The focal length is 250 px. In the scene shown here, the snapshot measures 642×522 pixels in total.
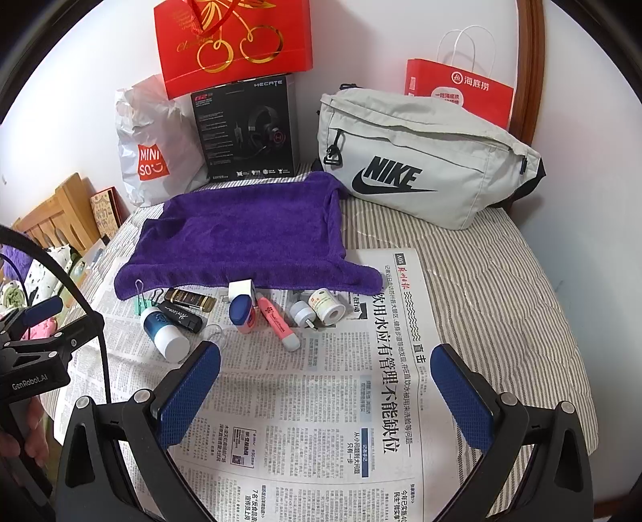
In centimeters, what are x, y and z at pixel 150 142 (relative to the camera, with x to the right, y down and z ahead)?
(-34.8, -26.0, 34.5)

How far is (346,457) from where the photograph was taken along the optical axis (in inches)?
6.87

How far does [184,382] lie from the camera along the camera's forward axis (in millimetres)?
73

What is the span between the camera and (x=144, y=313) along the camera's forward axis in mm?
242

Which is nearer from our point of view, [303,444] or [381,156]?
[303,444]

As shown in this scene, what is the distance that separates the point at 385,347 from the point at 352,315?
55 millimetres

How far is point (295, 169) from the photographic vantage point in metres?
0.517

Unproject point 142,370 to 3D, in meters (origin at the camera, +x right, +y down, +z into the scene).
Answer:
(-0.218, 0.115, 0.217)

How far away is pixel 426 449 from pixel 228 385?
0.202m

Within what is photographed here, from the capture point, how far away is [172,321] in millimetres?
271

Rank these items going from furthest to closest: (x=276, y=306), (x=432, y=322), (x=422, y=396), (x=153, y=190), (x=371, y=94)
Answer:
(x=153, y=190), (x=371, y=94), (x=276, y=306), (x=432, y=322), (x=422, y=396)

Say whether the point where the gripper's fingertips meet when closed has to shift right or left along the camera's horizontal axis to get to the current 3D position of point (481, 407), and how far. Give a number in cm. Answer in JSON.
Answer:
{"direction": "right", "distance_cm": 4.9}

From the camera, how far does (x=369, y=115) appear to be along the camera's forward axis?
35.0 centimetres

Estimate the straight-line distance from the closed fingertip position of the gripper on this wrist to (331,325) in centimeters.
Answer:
14.5

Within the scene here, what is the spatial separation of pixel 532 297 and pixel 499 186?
0.605 feet

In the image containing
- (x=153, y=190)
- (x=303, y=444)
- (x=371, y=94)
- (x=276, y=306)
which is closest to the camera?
(x=303, y=444)

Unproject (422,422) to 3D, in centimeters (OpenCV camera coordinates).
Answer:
(9.1, 14.1, 19.1)

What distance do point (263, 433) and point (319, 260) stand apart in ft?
0.643

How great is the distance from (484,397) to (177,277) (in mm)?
357

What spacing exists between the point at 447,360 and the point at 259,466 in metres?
0.193

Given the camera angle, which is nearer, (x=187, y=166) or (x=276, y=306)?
(x=276, y=306)

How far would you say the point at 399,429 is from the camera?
0.189 m

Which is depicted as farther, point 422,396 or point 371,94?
point 371,94

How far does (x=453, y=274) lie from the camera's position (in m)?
0.315

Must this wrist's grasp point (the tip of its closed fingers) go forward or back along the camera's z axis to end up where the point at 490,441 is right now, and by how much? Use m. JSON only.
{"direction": "back", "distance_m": 0.079}

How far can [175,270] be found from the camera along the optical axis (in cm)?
29.5

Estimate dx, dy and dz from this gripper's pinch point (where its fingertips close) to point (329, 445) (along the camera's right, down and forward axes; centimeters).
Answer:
(0.2, 11.7, 5.3)
